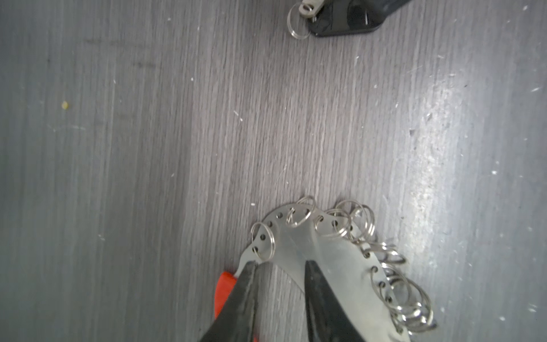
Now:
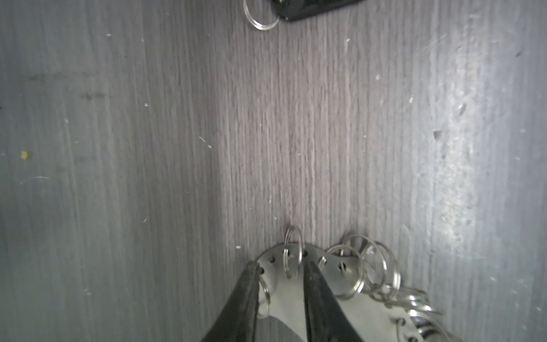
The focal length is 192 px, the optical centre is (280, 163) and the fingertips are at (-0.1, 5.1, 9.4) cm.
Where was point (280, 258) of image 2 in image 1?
[287, 214]
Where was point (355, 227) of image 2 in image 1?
[348, 194]
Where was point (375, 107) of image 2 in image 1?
[371, 107]
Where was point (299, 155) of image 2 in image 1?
[312, 135]
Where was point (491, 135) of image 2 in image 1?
[446, 137]
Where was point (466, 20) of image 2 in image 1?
[435, 58]
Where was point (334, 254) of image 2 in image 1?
[330, 214]
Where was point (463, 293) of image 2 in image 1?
[420, 251]
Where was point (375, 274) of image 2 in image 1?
[360, 232]
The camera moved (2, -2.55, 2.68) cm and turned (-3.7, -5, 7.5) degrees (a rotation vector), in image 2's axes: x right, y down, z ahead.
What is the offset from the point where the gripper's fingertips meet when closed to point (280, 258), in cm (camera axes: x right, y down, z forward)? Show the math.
Same point in image 1: (287, 214)
Lens distortion: small
Without the rotation = (287, 214) rotated by (3.7, 5, -7.5) degrees = (309, 199)
Shift in y = 199 - 258 = -59 px
Pixels from centre = 199 - 163 = 36 px
Depth = (focal length * move down - pixels from centre * move ahead) / shift = (192 * (-2.55) - 36 * 2.68) / (-59) = (-489.6 - 96.48) / (-59) = -586.08 / (-59) = 9.9 cm
Right of the camera ≈ 0.0 cm
Down from the camera ≈ 4.6 cm
Offset = (right, down, depth) - fingertips = (0.0, 4.6, 9.9) - (-0.1, 5.1, 9.4) = (0.1, -0.5, 0.5) cm
Between the fingers? maybe
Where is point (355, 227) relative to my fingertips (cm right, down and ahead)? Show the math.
Same point in image 1: (348, 194)
Lens distortion: small
Without the rotation = (348, 194) rotated by (3.7, 5, -7.5) degrees = (370, 172)
Shift in y = 172 - 227 = -55 px
Pixels from centre = 172 - 163 = 9 px
Depth = (focal length * move down - pixels from centre * move ahead) / shift = (192 * (-2.55) - 9 * 2.68) / (-55) = (-489.6 - 24.12) / (-55) = -513.72 / (-55) = 9.3 cm
Right of the camera ≈ 3.7 cm
Down from the camera ≈ 2.9 cm
Offset = (right, down, depth) - fingertips = (3.7, 2.9, 9.3) - (-0.1, 5.1, 9.4) = (3.8, -2.2, -0.1) cm
Between the fingers? no
